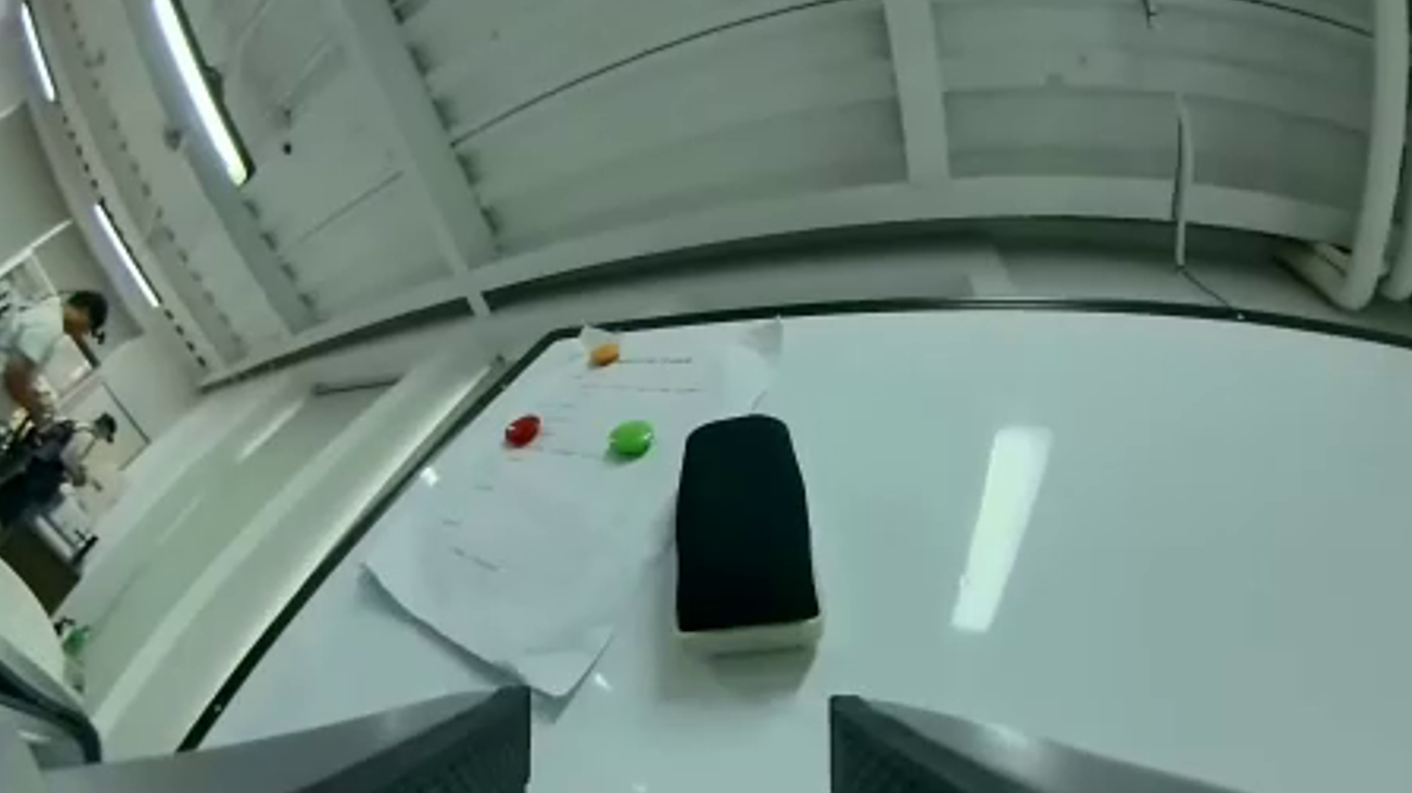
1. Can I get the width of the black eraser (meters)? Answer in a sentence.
The physical width of the black eraser comes out to 0.053 m.
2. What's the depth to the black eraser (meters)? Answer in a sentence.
Seen from the camera, the black eraser lies at a depth of 0.179 m.
